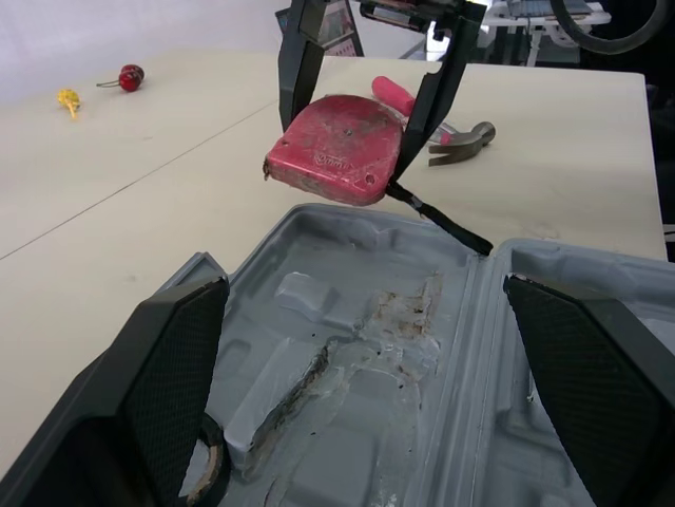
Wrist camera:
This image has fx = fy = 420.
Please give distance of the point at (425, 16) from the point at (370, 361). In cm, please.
about 15.7 centimetres
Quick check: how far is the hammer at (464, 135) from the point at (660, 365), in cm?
about 31.9 centimetres
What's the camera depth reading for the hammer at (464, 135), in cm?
about 35.1 centimetres
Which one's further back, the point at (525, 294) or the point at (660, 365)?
the point at (525, 294)
